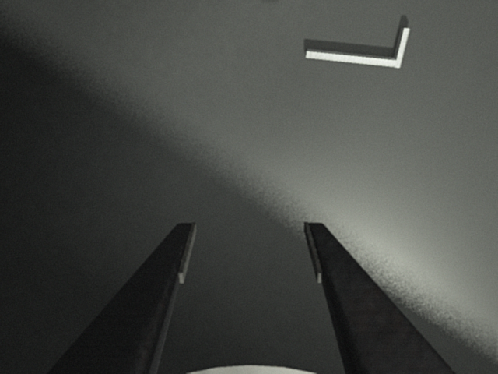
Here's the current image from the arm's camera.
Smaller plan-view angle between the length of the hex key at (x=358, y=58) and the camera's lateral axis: 5°
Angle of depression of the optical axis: 65°
